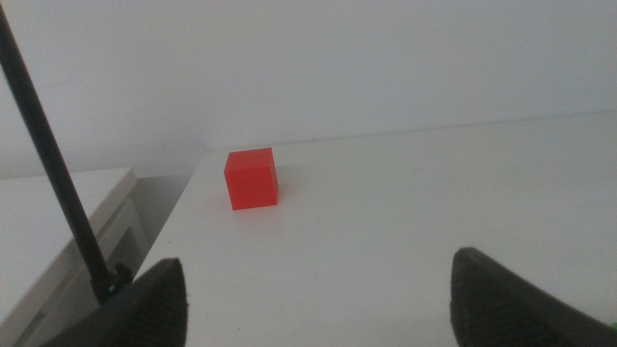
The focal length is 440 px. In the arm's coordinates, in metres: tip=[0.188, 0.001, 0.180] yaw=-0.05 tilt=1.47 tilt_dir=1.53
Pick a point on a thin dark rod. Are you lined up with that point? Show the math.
Thin dark rod: at (53, 164)
Going straight down, the gripper lands: below the picture
Gap right in the picture ≈ -0.268 m
Gap up in the picture ≈ 0.306 m
Picture right, in the arm's axes = (cos(yaw), sin(yaw)) = (cos(-0.05), sin(-0.05)) = (0.999, -0.050)
Picture up, in the arm's axes = (-sin(yaw), cos(yaw)) = (0.050, 0.999)
Move = gap right × picture right + gap up × picture up = -0.268 × (0.999, -0.050) + 0.306 × (0.050, 0.999) = (-0.252, 0.319) m
Goal = tip + move = (0.188, 0.001) + (-0.252, 0.319) = (-0.064, 0.320) m
Distance to move = √((-0.252)² + 0.319²) = 0.407 m
Lined up (within 0.02 m)? 0.407 ≥ 0.02, so no
